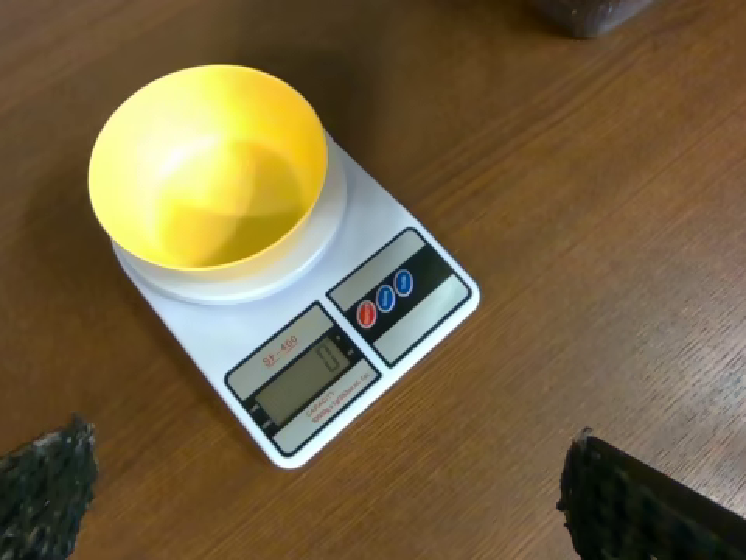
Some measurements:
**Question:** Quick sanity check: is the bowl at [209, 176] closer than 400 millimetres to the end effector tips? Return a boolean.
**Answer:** true

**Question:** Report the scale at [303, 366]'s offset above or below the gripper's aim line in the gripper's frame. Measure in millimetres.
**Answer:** You'd move 91 millimetres down.

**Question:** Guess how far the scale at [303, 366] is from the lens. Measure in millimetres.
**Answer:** I'd say 277 millimetres.

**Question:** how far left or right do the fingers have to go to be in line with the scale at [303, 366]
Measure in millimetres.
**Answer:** From here, 18 millimetres to the left.

